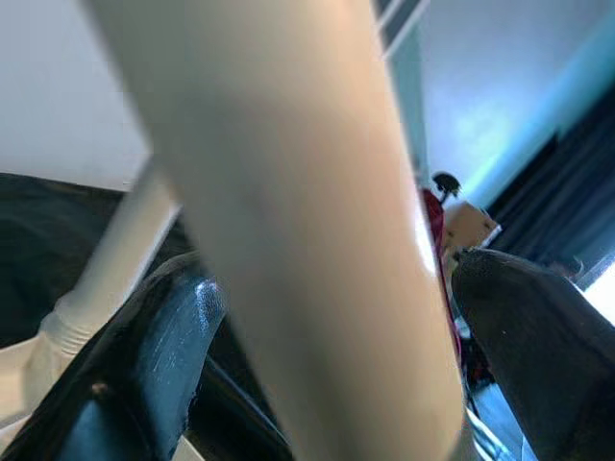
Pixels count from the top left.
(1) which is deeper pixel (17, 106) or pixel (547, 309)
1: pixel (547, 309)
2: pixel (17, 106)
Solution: 2: pixel (17, 106)
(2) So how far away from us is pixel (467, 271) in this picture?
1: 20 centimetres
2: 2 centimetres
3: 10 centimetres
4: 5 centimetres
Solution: 3: 10 centimetres
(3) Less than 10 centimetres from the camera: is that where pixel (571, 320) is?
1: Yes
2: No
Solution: 1: Yes
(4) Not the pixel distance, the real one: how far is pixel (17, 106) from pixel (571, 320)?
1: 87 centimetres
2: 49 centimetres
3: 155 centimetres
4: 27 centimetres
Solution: 2: 49 centimetres
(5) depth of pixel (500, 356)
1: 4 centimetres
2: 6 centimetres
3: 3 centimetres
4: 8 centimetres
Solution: 4: 8 centimetres
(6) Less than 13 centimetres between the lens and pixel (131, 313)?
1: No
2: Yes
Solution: 2: Yes
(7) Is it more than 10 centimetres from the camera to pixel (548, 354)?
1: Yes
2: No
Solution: 2: No
